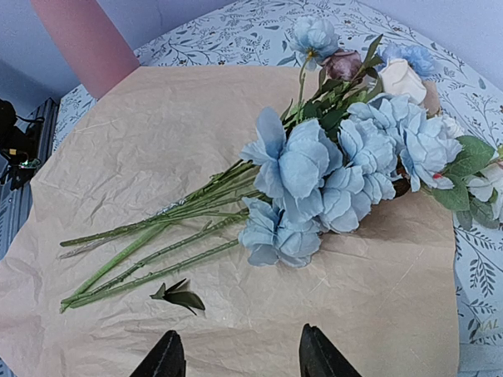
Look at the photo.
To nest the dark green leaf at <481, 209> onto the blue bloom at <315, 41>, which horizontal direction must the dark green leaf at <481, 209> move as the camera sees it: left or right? left
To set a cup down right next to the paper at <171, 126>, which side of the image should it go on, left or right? left
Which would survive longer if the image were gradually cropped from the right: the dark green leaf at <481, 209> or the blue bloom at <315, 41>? the blue bloom
